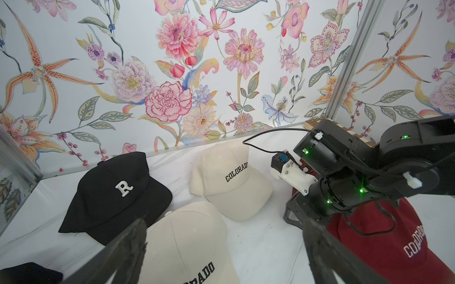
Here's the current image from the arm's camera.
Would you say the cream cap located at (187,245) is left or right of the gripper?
Left.
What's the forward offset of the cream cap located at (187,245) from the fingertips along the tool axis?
3.4 inches.
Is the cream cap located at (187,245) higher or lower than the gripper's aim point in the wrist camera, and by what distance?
Down: 6.4 inches.
